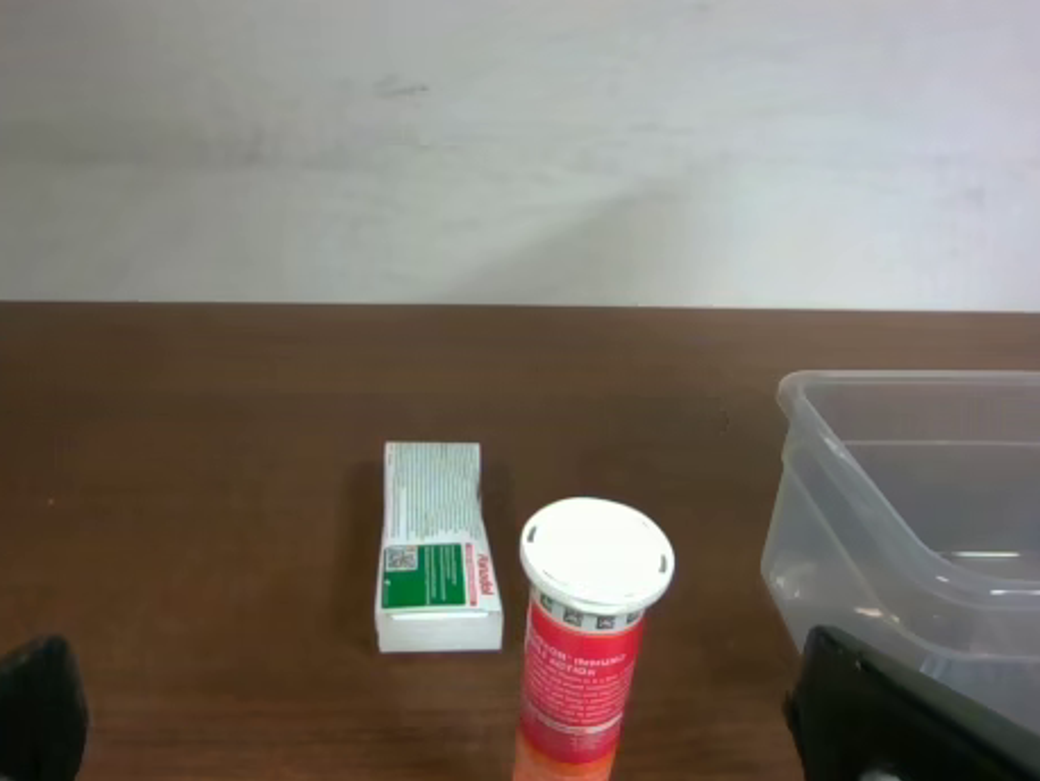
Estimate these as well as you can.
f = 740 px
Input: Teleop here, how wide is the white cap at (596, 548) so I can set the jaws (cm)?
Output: Looks like 3.2 centimeters.
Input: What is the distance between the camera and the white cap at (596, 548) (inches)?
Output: Somewhere near 6.4 inches.
